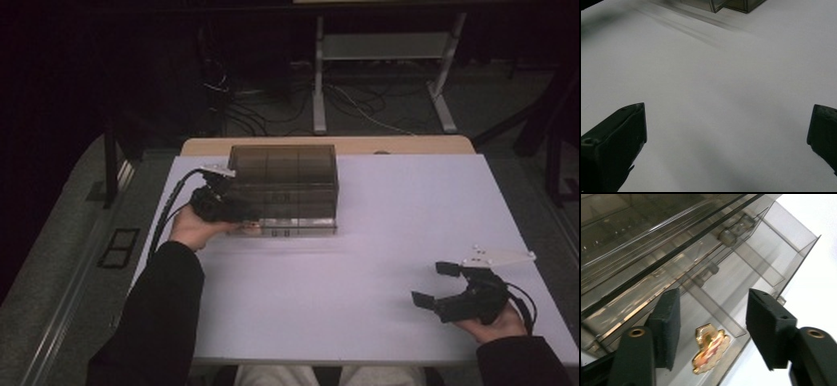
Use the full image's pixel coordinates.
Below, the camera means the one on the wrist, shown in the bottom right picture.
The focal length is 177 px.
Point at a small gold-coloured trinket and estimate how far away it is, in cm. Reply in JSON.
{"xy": [710, 348], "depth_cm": 12.7}
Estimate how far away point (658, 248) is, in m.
0.081
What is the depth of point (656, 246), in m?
0.081
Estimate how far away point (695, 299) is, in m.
0.192
